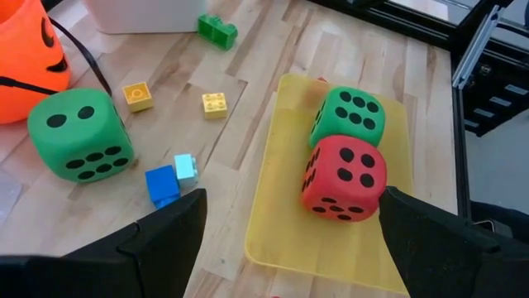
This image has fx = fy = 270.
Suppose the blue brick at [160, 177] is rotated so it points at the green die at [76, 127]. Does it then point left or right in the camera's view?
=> Left
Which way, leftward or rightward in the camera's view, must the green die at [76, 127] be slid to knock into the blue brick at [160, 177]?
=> Rightward
